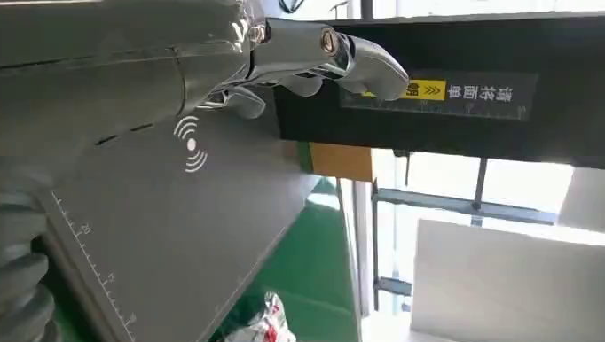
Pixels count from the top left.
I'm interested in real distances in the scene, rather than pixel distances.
Straight-line distance, pixel (600, 120) to pixel (482, 44)?
Around 134 millimeters

Are the camera and pixel (569, 26) less than 500 millimeters apart? Reply YES or NO.
YES

Is the separation between pixel (482, 44) and the camera under 500 millimeters? Reply YES or NO.
YES

What distance is pixel (600, 120) from the camera at?
Around 356 millimeters

Checking: how far is pixel (541, 112) from my camera right now?
Around 376 millimeters

Please tell me the depth of pixel (559, 100) as seen from the camera.
Around 365 millimeters

Report the depth value at pixel (430, 25).
Around 391 millimeters

Report the depth value at pixel (485, 136).
Around 411 millimeters

